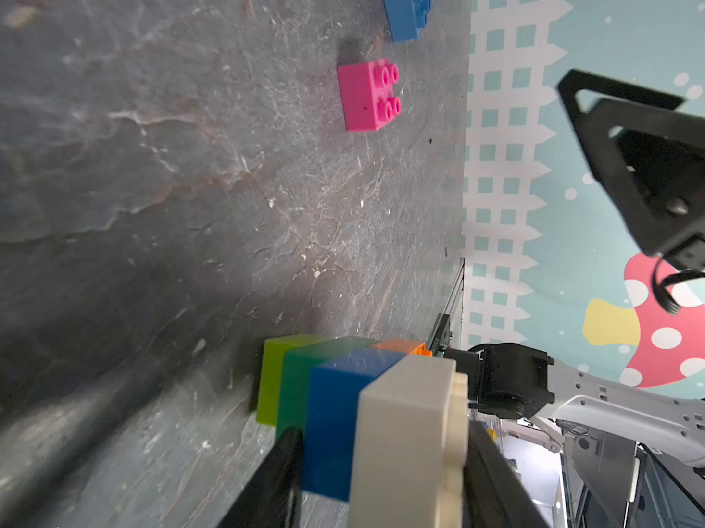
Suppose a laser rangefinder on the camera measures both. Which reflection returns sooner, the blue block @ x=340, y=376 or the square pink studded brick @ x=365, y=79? the blue block
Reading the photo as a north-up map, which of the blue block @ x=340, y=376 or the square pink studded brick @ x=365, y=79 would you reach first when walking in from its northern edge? the square pink studded brick
